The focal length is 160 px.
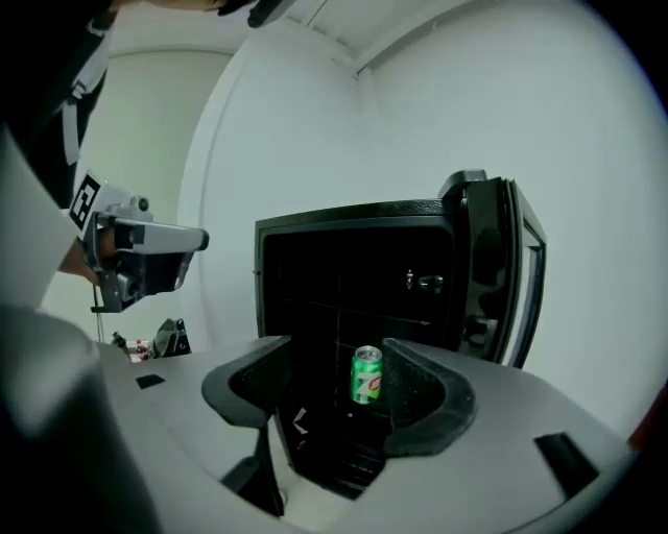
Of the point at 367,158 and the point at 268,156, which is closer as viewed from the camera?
the point at 268,156

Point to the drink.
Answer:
(366, 377)

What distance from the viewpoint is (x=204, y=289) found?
1.718 feet

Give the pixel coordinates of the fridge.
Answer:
[344, 270]

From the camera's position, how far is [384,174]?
924mm

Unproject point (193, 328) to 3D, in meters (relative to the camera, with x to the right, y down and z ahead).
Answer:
(-0.583, 0.268, 0.493)

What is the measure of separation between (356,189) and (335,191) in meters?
0.177

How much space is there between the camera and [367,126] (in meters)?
0.961

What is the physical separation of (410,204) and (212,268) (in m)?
0.698

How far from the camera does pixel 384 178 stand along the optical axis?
36.43 inches

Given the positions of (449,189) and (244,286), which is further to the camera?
(244,286)

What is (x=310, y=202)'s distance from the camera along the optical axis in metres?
0.787

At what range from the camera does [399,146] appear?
82.1cm

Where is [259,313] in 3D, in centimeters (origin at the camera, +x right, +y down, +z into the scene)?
(-15.1, 10.0, 28.9)

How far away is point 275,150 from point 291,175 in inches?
6.11

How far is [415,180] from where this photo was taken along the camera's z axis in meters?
0.775

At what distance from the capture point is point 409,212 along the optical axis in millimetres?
169

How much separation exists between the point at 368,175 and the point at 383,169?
0.119 meters

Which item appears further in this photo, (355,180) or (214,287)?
(355,180)
